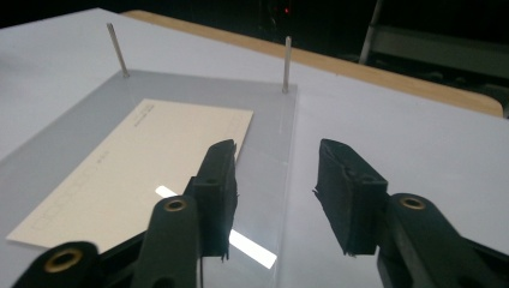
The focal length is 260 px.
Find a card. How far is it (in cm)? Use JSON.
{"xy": [137, 168], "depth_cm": 22.8}
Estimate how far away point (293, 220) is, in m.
0.19
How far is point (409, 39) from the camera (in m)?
1.42
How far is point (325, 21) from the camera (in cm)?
160.8
